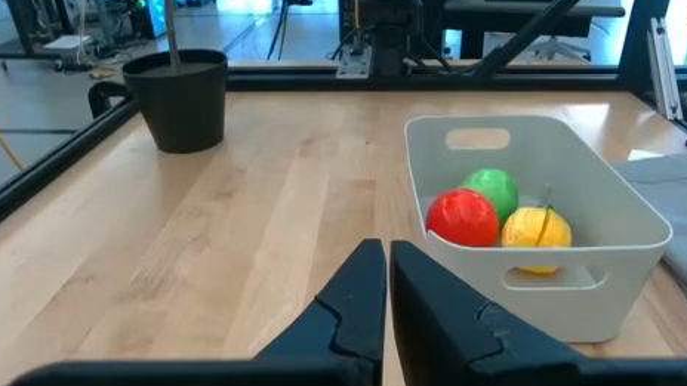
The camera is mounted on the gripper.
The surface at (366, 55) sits 81 centimeters from the camera.
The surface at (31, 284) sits 37 centimeters from the camera.
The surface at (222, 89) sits 56 centimeters from the camera.
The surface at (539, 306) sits 28 centimeters from the camera.
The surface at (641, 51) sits 68 centimeters from the camera.
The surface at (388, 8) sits 68 centimeters from the camera.
